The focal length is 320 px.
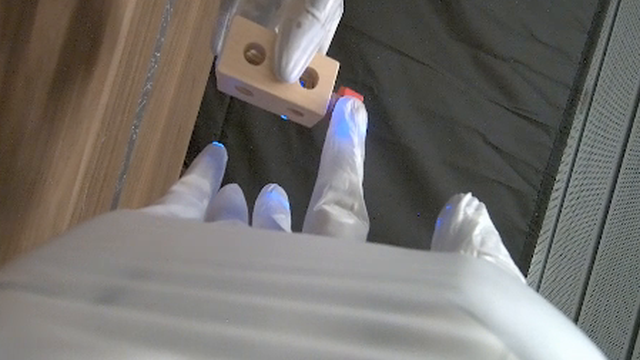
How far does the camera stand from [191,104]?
0.533m

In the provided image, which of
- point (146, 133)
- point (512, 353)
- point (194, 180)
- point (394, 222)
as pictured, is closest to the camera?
point (512, 353)

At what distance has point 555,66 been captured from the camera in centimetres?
77.3

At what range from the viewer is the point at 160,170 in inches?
18.55

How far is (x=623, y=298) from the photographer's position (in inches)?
48.18

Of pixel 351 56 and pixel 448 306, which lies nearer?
pixel 448 306

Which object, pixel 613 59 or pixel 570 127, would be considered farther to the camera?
pixel 613 59

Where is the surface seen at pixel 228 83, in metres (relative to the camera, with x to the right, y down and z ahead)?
(-0.040, -0.039, 0.139)

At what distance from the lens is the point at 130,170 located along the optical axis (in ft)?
1.201

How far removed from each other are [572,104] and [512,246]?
0.344m

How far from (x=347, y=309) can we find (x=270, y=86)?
101mm

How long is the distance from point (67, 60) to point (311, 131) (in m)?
0.461

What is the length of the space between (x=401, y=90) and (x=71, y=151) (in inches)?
23.44

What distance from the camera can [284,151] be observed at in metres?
0.637

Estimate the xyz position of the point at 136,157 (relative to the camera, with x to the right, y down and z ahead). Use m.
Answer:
(-0.221, -0.025, 0.371)

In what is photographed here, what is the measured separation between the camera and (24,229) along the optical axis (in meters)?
0.219

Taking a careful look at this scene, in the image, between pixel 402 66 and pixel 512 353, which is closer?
pixel 512 353

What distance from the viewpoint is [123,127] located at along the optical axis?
320 mm

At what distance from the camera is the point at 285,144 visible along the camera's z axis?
0.637 m

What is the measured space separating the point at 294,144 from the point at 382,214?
0.233 m

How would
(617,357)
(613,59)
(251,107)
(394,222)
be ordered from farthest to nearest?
1. (613,59)
2. (617,357)
3. (394,222)
4. (251,107)

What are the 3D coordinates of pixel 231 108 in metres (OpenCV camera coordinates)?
(-0.173, -0.128, 0.611)
